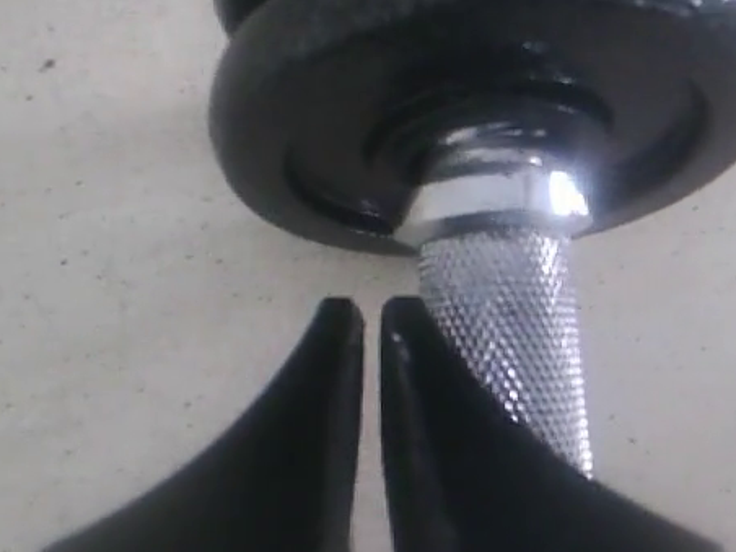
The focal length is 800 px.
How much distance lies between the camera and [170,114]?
181mm

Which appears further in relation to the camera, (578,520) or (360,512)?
(360,512)

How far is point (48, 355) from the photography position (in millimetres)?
169

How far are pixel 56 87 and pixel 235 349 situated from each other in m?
0.072

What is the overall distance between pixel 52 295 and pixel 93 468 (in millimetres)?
36

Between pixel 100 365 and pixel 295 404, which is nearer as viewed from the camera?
pixel 295 404

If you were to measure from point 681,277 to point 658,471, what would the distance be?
0.143ft

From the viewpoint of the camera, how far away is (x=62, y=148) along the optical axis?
17.7cm

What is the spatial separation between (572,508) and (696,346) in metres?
0.124

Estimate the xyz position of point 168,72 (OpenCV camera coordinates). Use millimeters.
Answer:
(-46, -47, 183)

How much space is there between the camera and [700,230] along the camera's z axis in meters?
0.189

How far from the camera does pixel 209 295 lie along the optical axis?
17.5 cm

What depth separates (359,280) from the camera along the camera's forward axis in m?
0.179

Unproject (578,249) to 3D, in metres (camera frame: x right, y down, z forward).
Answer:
(0.049, -0.006, 0.185)

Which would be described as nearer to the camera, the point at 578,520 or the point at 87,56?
the point at 578,520

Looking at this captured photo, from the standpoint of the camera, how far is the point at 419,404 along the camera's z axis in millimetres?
94

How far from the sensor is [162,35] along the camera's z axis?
185 millimetres

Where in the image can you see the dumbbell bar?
(508,313)
